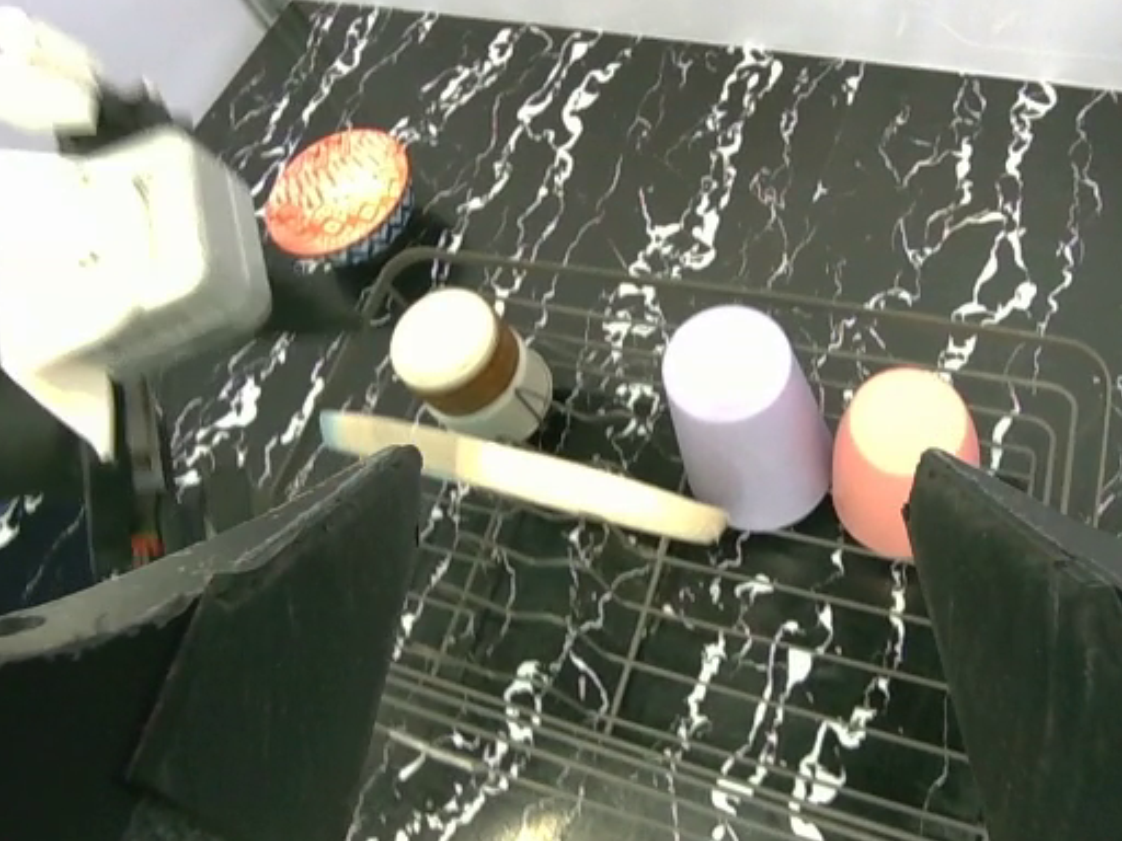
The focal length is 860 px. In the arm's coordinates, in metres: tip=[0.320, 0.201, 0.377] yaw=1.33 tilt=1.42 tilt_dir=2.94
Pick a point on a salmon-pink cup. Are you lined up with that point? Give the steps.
Salmon-pink cup: at (903, 412)
Going straight down, the gripper lands at: (814, 738)
Error right in the picture ≈ 0.060 m
Error up in the picture ≈ 0.117 m
Picture right, in the arm's axes = (cos(yaw), sin(yaw)) = (cos(1.33), sin(1.33)) = (0.238, 0.971)
Picture up, in the arm's axes = (-sin(yaw), cos(yaw)) = (-0.971, 0.238)
Move = error right × picture right + error up × picture up = 0.060 × (0.238, 0.971) + 0.117 × (-0.971, 0.238) = (-0.099, 0.086) m
Target = tip + move = (0.320, 0.201) + (-0.099, 0.086) = (0.221, 0.287) m
Distance to move = √((-0.099)² + 0.086²) = 0.131 m
Lined up (within 0.02 m)? 0.131 ≥ 0.02, so no
